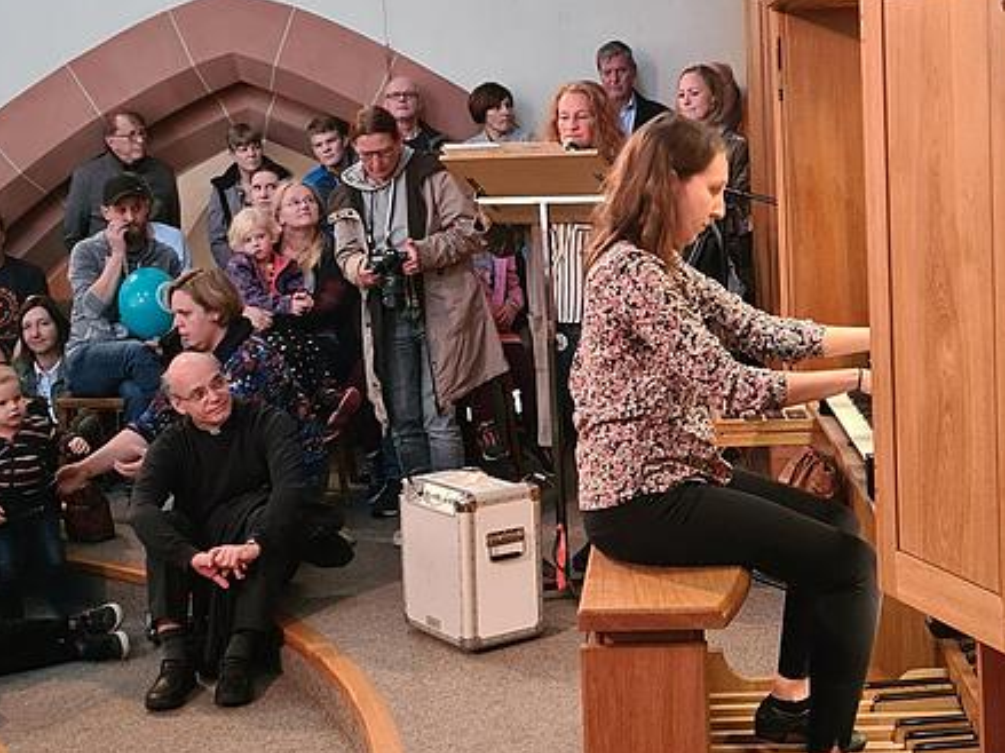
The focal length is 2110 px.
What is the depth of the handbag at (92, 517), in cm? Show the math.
Edge pixels: (92, 484), (92, 544)
Real size ≈ 19.7 cm
Apparent size = 544 − 484 = 60 px
Depth = focal length × real size ÷ apparent size = 2110 × 19.7 ÷ 60 = 692.8 cm
